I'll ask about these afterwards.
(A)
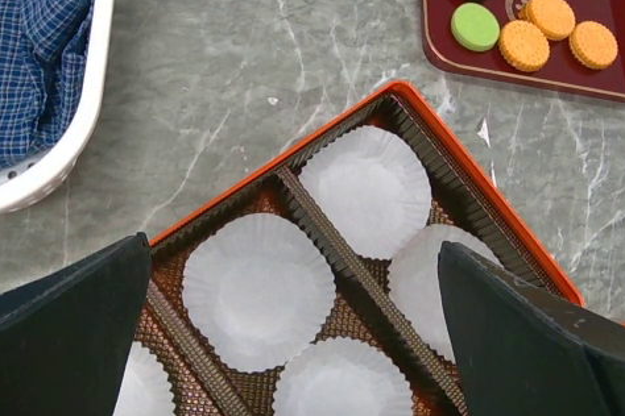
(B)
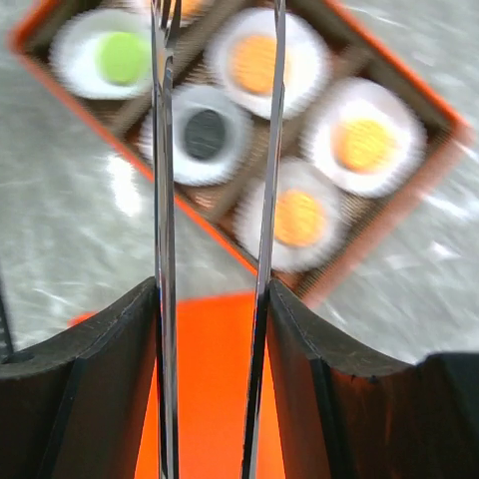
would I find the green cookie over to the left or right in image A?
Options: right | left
right
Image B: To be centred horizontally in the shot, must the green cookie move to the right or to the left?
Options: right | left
right
